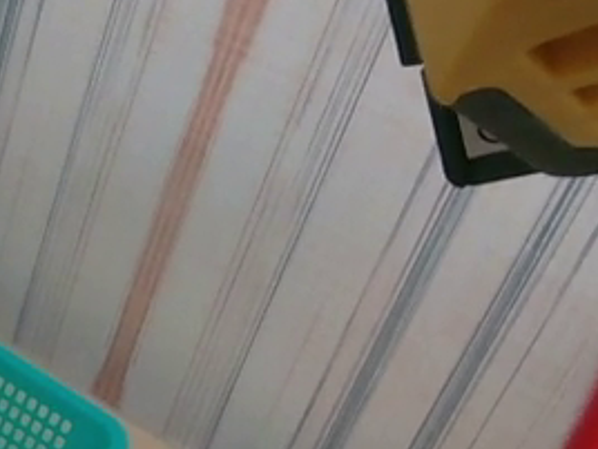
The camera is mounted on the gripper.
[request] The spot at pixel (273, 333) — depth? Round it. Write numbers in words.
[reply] eighty centimetres
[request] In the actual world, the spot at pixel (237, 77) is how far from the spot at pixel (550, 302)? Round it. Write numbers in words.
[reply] thirty-two centimetres
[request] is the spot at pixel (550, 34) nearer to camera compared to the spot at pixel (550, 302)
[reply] yes
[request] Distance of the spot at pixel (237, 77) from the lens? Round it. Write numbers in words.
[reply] seventy-six centimetres
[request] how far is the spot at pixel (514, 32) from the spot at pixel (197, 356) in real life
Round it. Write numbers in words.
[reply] seventy-eight centimetres
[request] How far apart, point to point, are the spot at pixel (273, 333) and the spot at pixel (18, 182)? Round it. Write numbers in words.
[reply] thirty centimetres
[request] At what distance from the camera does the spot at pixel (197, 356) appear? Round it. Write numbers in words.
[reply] eighty-three centimetres
